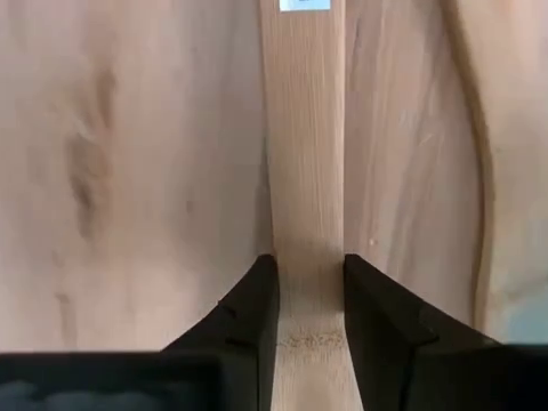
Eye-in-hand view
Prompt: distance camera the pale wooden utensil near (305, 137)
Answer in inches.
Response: 4.2 in

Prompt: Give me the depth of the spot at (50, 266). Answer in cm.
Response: 12.4 cm

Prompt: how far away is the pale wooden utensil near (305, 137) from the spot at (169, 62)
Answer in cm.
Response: 4.7 cm

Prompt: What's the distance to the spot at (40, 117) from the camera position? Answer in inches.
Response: 4.5 in

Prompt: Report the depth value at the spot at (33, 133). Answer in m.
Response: 0.116 m

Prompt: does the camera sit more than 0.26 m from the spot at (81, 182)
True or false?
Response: false

